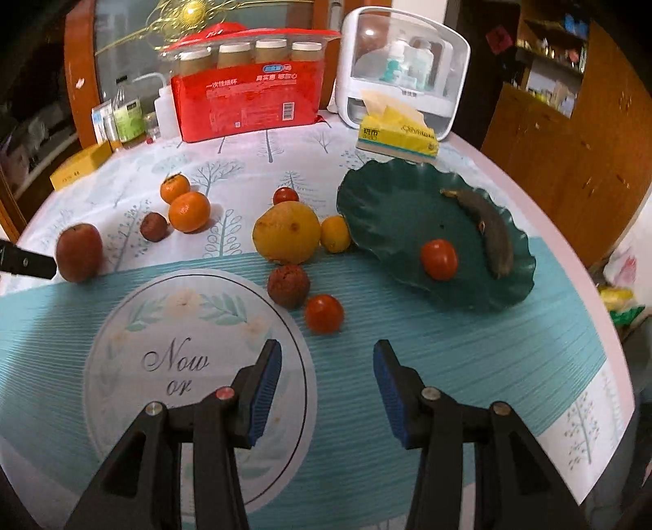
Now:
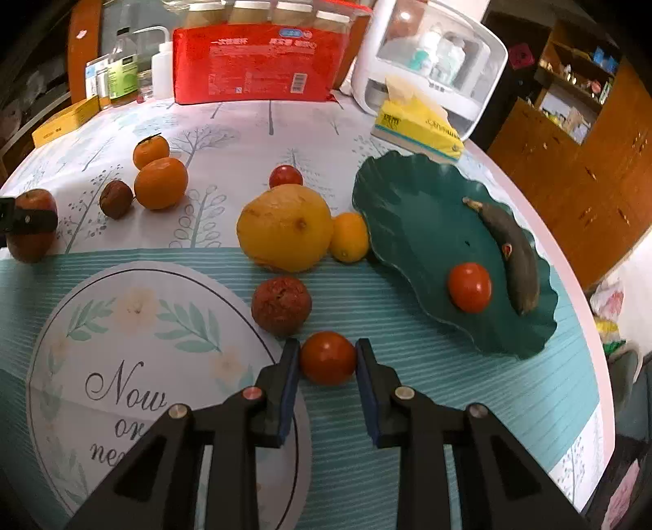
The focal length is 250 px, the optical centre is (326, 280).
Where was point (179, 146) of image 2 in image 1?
[196, 181]
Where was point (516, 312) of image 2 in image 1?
[492, 277]
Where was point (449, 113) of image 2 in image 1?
[425, 114]
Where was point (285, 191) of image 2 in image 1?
[283, 207]
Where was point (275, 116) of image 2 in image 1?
[272, 145]
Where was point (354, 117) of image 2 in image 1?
[341, 133]
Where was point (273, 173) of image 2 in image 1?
[275, 194]
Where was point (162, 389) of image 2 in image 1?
[205, 354]
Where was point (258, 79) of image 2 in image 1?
[253, 113]
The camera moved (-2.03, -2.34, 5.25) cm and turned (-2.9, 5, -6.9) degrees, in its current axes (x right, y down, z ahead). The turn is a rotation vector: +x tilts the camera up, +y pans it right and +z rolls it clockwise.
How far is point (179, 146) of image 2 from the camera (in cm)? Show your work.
In image 1: (196, 181)
Lens distortion: too large to triangulate
Depth by eye: about 21.6 cm
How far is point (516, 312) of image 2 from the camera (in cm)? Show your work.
In image 1: (492, 277)
Lens distortion: too large to triangulate
Depth by eye: about 17.7 cm
